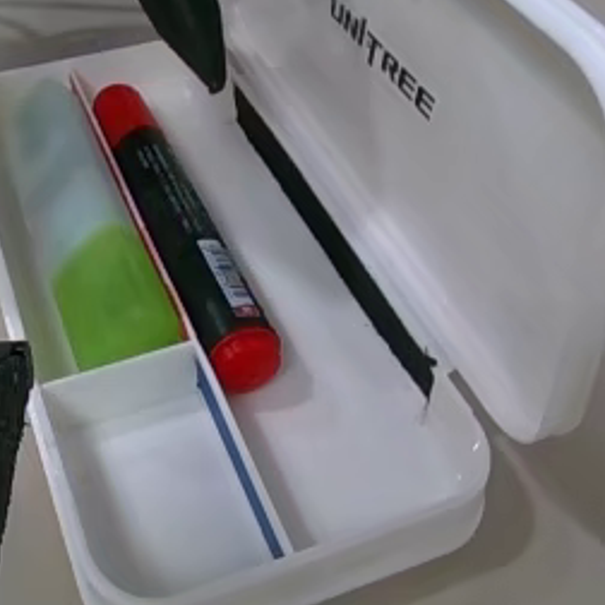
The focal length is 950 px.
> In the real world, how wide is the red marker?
Roughly 1.6 centimetres
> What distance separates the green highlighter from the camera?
Roughly 23.4 centimetres
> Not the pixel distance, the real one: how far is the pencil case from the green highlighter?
Roughly 6.4 centimetres
